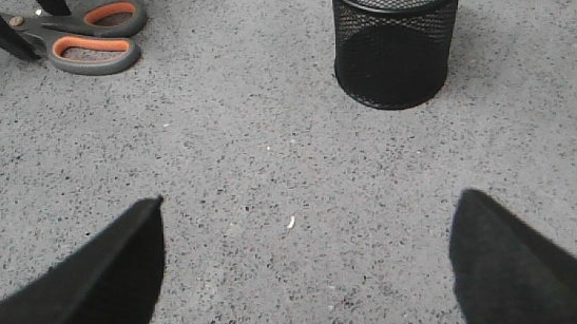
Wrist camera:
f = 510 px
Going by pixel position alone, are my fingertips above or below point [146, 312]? Above.
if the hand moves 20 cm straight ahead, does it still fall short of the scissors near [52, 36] Yes.
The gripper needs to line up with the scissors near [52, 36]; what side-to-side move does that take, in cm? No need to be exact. 20 cm to the left.
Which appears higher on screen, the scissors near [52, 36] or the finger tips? The scissors near [52, 36].
